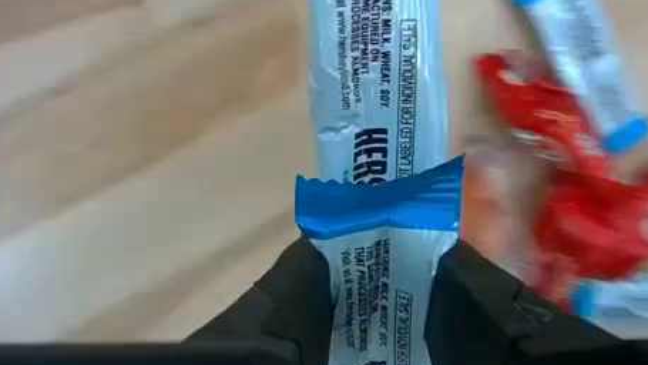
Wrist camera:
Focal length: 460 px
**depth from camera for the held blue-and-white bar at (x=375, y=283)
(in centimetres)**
About 8.8 cm

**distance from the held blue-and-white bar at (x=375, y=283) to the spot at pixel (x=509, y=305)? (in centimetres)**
About 2.7 cm

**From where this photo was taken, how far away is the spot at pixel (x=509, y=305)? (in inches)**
About 2.7 in

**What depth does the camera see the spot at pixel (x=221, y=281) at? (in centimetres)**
About 20.2 cm

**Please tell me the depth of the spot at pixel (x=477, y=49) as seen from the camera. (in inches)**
About 7.7 in

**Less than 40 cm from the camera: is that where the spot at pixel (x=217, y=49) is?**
Yep

